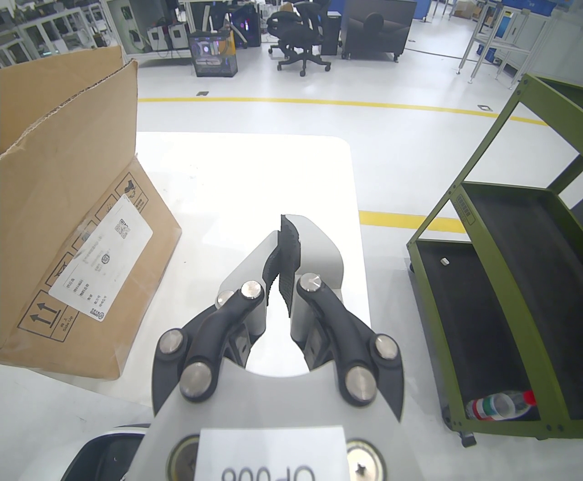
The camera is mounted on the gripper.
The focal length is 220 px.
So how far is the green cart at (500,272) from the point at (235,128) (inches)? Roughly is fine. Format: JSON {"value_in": 72}
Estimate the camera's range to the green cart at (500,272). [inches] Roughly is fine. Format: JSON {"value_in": 20}
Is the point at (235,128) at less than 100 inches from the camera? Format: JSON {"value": true}
